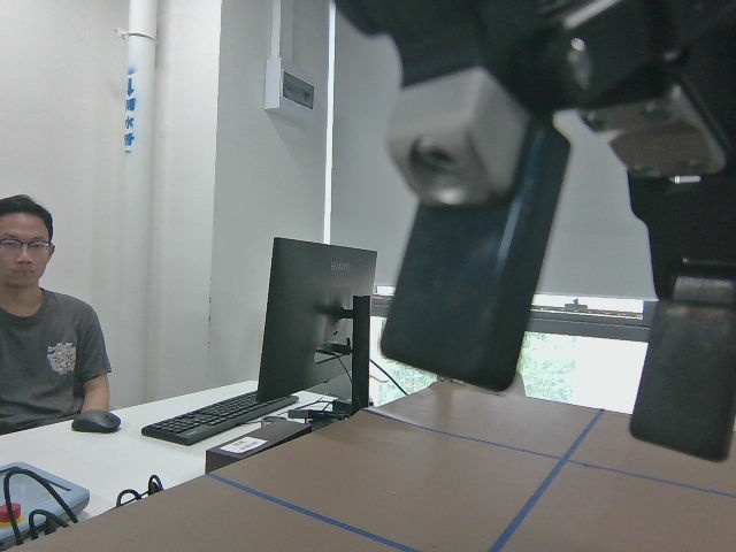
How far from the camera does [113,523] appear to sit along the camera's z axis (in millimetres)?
591

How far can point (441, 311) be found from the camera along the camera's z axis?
0.09 meters

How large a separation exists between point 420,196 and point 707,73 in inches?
2.31

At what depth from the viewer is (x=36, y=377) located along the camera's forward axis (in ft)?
5.08

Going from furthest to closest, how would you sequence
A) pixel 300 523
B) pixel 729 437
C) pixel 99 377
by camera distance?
1. pixel 99 377
2. pixel 300 523
3. pixel 729 437

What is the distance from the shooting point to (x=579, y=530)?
2.062 ft

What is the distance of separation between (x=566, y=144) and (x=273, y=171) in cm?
265.0

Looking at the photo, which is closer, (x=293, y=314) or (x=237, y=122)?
(x=293, y=314)

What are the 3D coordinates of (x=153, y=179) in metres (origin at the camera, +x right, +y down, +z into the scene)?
(-0.992, -0.455, 2.469)

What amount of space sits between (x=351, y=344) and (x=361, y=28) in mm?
1265

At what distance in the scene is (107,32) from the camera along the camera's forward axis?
2530mm

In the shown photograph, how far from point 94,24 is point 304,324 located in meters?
2.18

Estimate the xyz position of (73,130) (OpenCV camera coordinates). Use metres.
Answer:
(-1.340, -0.672, 2.420)

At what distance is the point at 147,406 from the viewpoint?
1416mm

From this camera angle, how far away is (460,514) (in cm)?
65.7

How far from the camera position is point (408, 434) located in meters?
0.96

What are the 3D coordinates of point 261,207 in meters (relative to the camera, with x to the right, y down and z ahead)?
(-0.515, -0.342, 2.582)

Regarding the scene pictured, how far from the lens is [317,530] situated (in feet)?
1.97

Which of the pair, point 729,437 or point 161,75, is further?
point 161,75

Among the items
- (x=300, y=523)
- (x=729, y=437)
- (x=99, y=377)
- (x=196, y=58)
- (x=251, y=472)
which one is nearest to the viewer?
(x=729, y=437)

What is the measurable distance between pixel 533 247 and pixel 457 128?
2.1 centimetres

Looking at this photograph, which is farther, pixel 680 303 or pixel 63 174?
pixel 63 174

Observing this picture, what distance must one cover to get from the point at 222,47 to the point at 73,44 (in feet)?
2.33
